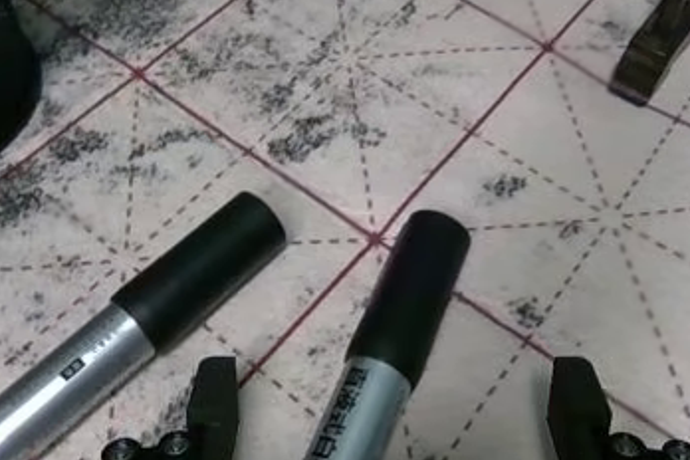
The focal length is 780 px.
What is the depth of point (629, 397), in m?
0.195
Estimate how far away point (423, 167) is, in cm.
24.0
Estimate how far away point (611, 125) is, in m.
0.253
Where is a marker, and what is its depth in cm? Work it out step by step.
Pixel: (153, 312)
Opposite edges: (1, 395), (44, 446)
Apparent size = sqrt((44 - 1)^2 + (446 - 395)^2) = 67 px
Actual size ≈ 1.5 cm
Depth = focal length * actual size / apparent size = 780 * 1.5 / 67 = 17.5 cm
